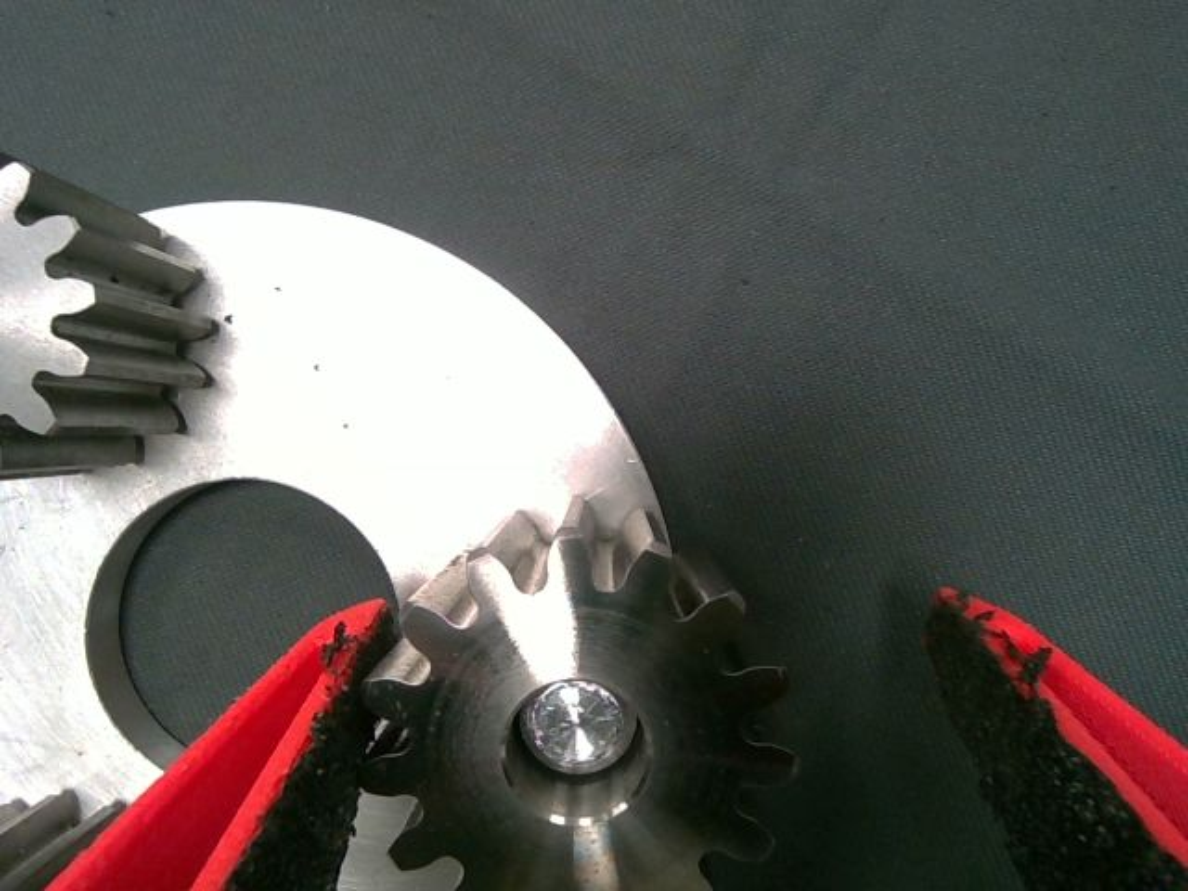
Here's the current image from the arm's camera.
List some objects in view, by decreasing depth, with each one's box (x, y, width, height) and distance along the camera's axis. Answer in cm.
round metal plate: [0, 202, 659, 607]; 11.3 cm
metal gear: [0, 158, 215, 319]; 9.2 cm
metal gear: [364, 499, 430, 392]; 8.1 cm

